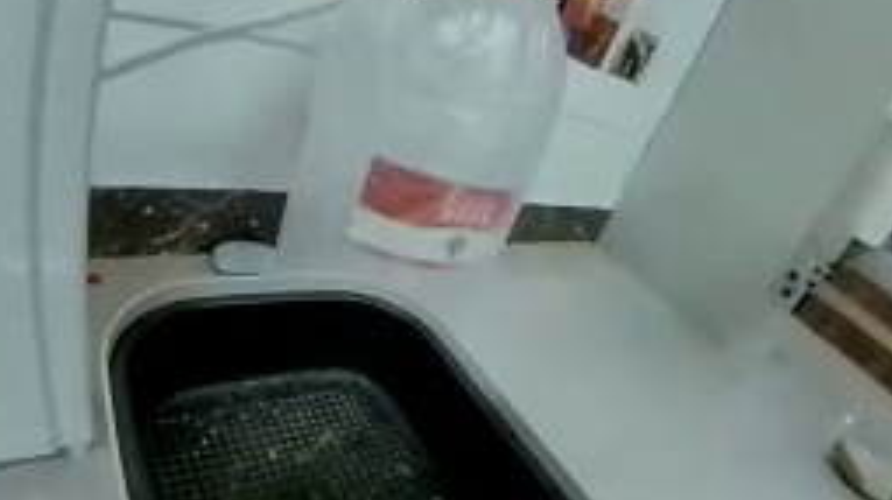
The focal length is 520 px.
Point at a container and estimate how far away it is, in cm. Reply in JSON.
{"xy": [435, 92], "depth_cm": 46.0}
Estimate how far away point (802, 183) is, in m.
1.004
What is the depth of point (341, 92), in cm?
47.6
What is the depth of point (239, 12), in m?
0.507
